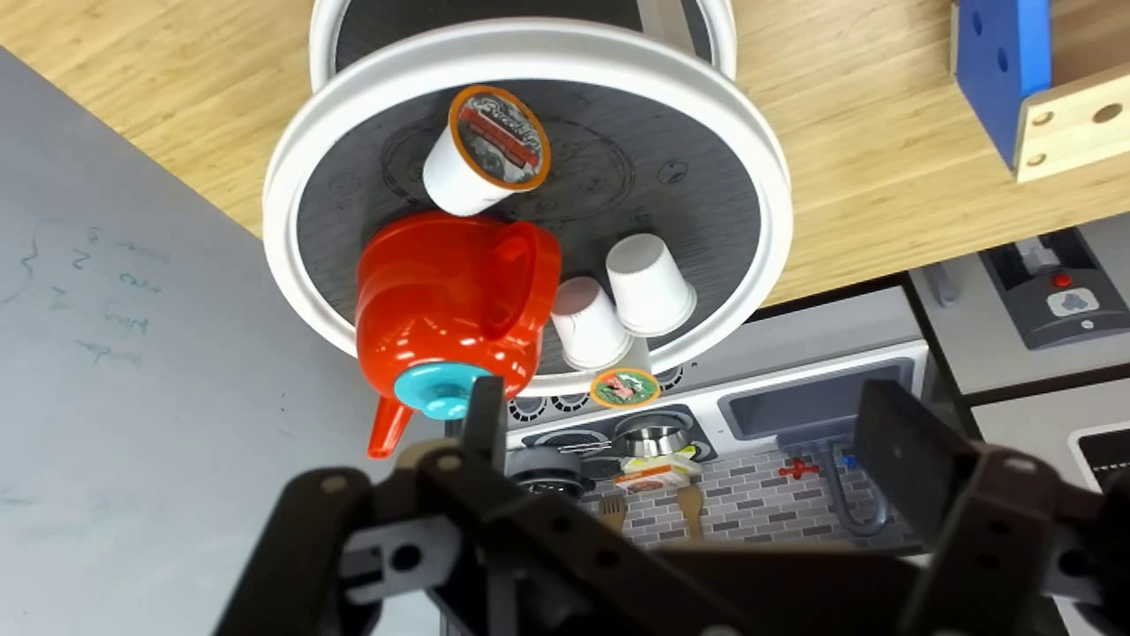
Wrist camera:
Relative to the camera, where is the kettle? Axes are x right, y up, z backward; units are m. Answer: (-0.055, 0.023, -0.327)
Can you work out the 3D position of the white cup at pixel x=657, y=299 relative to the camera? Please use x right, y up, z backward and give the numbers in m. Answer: (0.052, 0.012, -0.363)
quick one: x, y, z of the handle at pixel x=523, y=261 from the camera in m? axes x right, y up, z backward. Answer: (-0.020, 0.029, -0.314)
